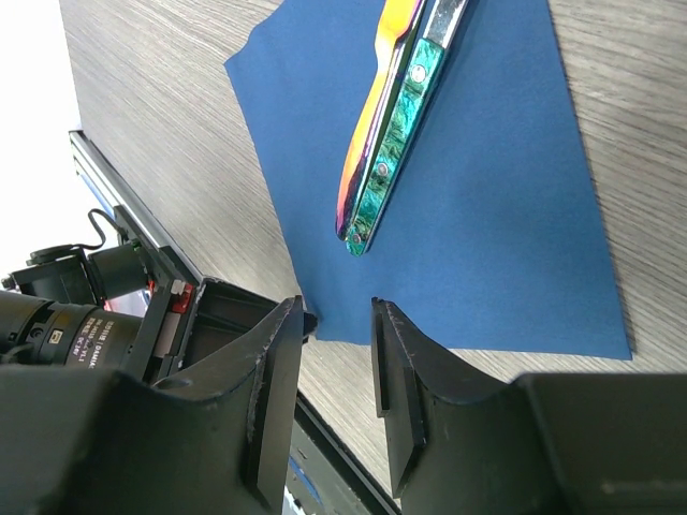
In camera coordinates, the point at column 370, row 130 has a depth of 19.6cm.
The estimated depth of the point at column 320, row 55 from the camera is 21.8cm.
In the real scene, the point at column 370, row 130 and the point at column 525, row 98 are separated by 7.0cm, point to point.
Between the point at column 532, row 39 and the point at column 465, row 285, the more distant from the lens is the point at column 465, row 285.
The segment joining the point at column 149, row 57 and the point at column 8, row 107 has a length of 39.8cm.
The segment joining the point at column 532, row 39 and the point at column 320, row 55 has a length of 11.3cm.
The depth of the point at column 8, row 107 is 60.9cm.
